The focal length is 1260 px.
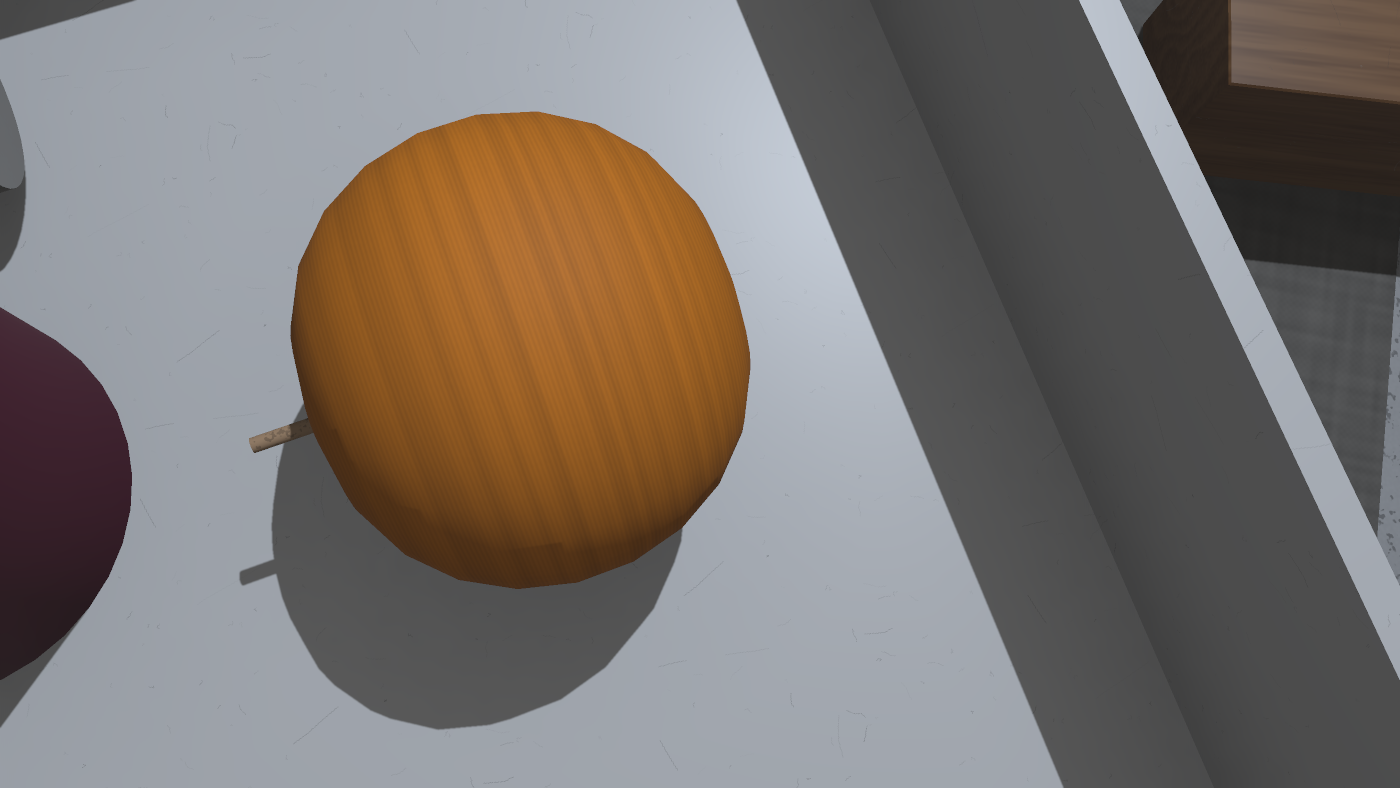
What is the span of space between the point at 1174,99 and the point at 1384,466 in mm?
84

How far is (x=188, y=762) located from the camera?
0.726 ft

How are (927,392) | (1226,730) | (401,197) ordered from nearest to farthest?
(401,197) → (1226,730) → (927,392)

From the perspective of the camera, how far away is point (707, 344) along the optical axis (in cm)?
17.9

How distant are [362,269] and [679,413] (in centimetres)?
4.8

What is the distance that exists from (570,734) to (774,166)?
0.116 meters

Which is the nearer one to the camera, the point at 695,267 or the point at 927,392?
the point at 695,267

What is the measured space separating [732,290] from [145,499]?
0.119 meters

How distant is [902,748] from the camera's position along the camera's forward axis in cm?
23.0

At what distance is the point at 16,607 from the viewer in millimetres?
200

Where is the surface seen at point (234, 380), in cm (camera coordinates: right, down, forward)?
(-8.7, -0.3, 23.6)

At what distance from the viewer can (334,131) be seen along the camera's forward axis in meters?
0.248

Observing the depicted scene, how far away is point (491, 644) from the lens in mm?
229

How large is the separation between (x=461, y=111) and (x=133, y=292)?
0.071 meters

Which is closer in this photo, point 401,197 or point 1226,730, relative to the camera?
point 401,197

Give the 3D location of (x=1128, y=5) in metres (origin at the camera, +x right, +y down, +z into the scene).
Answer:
(0.091, -0.083, 0.269)

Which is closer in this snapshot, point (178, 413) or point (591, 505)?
point (591, 505)

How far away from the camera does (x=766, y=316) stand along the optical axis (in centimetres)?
24.6

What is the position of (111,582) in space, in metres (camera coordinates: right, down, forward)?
(-0.106, 0.034, 0.227)

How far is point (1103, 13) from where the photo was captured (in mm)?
184

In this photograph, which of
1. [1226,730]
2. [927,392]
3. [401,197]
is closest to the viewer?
[401,197]

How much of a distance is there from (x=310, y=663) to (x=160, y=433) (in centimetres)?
5.1

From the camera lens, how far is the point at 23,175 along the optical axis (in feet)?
0.777
